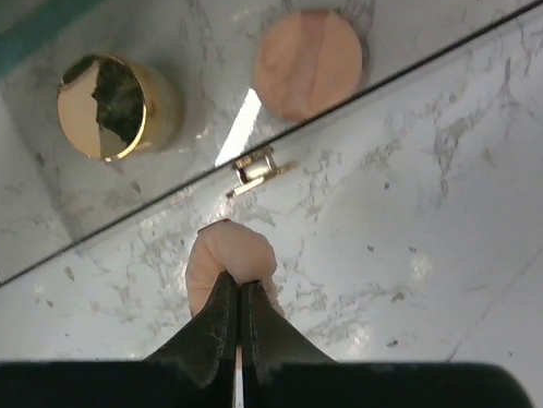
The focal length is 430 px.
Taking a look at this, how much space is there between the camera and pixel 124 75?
0.710 ft

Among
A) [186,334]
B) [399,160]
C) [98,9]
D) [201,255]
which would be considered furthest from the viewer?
[98,9]

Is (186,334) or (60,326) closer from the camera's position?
(186,334)

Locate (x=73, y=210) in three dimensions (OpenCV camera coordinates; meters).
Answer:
(-0.142, 0.004, 0.298)

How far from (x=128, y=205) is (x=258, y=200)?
0.09 metres

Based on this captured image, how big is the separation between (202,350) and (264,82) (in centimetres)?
18.2

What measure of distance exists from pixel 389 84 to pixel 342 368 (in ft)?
0.74

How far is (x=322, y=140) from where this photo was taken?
25.0 cm

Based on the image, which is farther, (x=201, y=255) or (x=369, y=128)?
(x=369, y=128)

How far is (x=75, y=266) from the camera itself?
0.999ft

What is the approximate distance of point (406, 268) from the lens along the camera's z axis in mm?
249

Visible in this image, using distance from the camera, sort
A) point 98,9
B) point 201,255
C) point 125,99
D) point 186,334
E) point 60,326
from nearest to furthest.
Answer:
point 186,334 < point 201,255 < point 125,99 < point 98,9 < point 60,326

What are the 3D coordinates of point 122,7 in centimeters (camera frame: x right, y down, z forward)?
(-9.4, -12.4, 26.6)

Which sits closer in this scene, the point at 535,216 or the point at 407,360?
the point at 535,216

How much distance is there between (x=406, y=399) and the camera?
0.107ft

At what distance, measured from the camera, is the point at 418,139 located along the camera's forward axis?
0.781 feet

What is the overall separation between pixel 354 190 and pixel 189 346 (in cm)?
18.2

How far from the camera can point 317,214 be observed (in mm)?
257

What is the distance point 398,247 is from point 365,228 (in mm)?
21

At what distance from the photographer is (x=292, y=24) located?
227 mm

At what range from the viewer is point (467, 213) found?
23.7 cm

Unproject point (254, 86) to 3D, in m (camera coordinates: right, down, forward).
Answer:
(-0.010, -0.069, 0.255)
